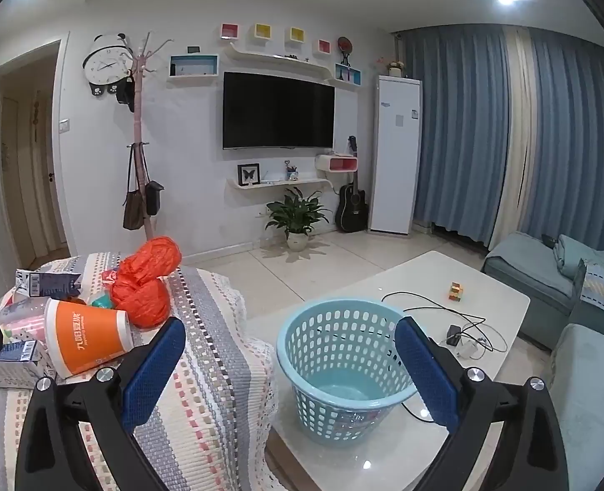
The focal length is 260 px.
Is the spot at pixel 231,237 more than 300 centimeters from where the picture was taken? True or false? false
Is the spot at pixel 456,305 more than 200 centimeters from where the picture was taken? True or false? false
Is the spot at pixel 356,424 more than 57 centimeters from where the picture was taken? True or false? false
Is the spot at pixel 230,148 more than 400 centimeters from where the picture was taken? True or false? false
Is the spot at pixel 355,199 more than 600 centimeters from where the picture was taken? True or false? false
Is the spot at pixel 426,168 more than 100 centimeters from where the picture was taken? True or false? true
